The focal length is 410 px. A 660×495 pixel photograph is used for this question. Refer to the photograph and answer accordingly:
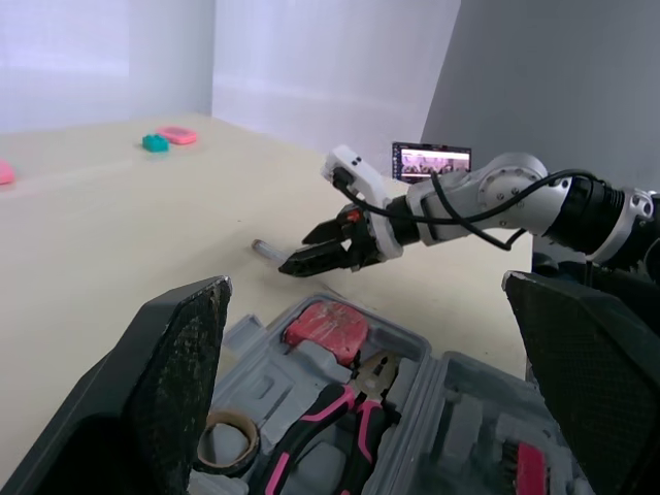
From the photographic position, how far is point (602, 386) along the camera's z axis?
66mm

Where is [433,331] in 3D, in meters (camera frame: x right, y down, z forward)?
(0.091, 0.074, 0.370)

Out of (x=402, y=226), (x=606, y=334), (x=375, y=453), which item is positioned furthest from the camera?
(x=402, y=226)

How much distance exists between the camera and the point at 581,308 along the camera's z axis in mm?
72

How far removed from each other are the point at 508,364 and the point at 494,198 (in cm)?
14.4

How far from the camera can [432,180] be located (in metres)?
0.356

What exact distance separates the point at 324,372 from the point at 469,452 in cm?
10.6

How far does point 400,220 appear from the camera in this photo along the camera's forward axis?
0.367 metres

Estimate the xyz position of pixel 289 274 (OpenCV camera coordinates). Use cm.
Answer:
(-4.6, 2.4, 40.8)

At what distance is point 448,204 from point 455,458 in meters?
0.195

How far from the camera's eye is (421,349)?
1.066ft

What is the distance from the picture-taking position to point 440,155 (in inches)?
38.70

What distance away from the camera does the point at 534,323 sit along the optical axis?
3.56 inches

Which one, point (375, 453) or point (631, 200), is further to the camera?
point (631, 200)

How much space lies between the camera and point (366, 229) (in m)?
0.384

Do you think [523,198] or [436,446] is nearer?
[436,446]

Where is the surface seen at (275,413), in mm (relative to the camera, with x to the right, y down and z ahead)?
(-36, 99, 247)

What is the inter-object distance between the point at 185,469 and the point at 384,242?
31.9cm

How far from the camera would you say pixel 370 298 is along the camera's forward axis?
397mm

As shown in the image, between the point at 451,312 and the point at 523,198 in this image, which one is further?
the point at 451,312

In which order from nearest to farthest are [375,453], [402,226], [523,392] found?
1. [375,453]
2. [523,392]
3. [402,226]

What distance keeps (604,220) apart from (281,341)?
0.270m

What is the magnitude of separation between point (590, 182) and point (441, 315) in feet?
0.560
